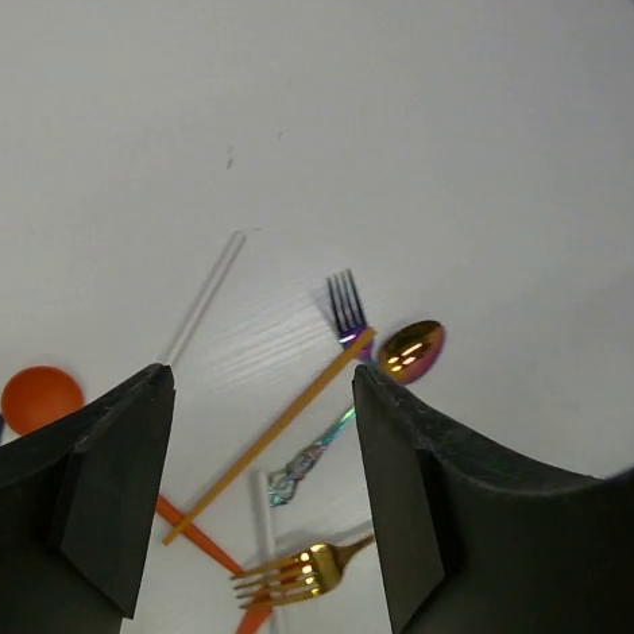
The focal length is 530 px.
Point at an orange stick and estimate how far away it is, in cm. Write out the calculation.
Location: (366, 337)
Endpoints: (163, 542), (372, 330)
Span in pixels = sqrt((372 - 163)**2 + (542 - 330)**2) = 298 px
Actual span ~ 19.6 cm
Distance from the camera = focal length * actual span / span in pixels = 530 * 19.6 / 298 = 34.9 cm
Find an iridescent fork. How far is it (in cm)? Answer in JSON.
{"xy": [348, 310], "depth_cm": 38.3}
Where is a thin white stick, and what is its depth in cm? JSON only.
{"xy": [221, 266], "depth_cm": 36.7}
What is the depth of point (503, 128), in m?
0.47
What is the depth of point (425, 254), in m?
0.41
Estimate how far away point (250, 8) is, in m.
0.43
